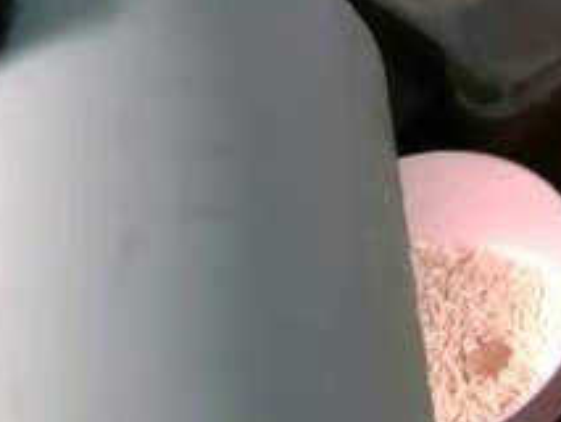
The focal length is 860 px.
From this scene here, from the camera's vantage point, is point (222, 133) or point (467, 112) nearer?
point (222, 133)

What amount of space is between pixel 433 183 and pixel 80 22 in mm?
271

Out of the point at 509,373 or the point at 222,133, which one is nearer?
the point at 222,133

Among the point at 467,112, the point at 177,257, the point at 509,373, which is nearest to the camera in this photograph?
the point at 177,257

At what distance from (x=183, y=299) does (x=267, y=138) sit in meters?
0.02

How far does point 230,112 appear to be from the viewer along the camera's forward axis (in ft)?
0.26

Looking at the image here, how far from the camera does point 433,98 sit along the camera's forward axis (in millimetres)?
390

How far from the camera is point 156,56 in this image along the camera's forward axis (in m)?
0.08

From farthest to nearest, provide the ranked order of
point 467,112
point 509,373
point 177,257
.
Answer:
point 467,112
point 509,373
point 177,257

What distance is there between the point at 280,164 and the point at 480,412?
24.9 centimetres

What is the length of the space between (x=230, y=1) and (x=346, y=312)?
3.2 centimetres

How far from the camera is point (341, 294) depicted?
0.08 meters

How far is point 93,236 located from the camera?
0.236 feet

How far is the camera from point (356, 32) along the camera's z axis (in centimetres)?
9.9

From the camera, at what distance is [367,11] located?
1.458 ft

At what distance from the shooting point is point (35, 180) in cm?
7.2

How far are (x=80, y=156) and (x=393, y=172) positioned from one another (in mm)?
39

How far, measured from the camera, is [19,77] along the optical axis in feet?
0.25

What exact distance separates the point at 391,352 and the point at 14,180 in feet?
0.13

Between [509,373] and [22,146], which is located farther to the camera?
[509,373]

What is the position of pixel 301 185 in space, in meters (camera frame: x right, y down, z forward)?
(0.002, -0.002, 0.082)

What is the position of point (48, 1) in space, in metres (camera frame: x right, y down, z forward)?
(-0.022, -0.020, 0.079)

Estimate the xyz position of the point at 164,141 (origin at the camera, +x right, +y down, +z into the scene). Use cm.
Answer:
(-1.1, -0.6, 7.7)
